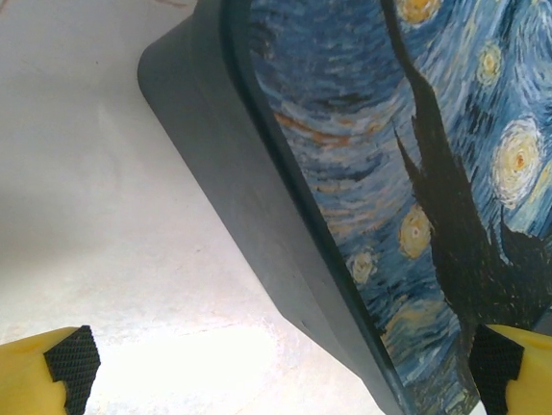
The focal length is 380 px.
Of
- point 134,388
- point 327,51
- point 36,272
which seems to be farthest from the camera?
point 134,388

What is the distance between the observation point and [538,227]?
11.0 cm

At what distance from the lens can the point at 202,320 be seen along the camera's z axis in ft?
0.471

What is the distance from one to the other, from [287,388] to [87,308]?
3.86 inches

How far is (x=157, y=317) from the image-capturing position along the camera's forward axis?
0.440ft

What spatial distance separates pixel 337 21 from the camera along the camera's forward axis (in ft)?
0.206

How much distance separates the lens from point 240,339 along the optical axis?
0.155m

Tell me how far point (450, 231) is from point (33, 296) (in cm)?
11.8

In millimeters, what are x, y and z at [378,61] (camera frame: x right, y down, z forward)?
(19, -27, 68)

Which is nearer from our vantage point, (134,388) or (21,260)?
(21,260)

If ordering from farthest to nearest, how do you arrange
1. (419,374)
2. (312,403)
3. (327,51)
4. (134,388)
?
(312,403), (134,388), (419,374), (327,51)

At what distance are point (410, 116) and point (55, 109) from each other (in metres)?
0.095

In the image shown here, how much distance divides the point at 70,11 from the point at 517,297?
0.153 meters

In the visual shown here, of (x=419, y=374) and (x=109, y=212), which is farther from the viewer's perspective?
(x=109, y=212)

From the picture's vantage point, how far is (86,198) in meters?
0.115

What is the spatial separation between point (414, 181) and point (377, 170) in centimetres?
1.1

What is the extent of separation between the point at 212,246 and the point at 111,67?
68 mm

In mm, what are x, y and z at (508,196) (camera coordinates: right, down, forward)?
(61, -3, 98)

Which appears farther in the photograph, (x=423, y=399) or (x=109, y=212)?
(x=109, y=212)

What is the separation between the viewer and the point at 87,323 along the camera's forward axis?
12.2 cm

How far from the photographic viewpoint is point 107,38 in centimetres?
10.9

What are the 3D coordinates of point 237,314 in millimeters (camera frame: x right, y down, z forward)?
(-16, 43, 151)

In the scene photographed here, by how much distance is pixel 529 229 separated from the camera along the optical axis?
10.8 cm
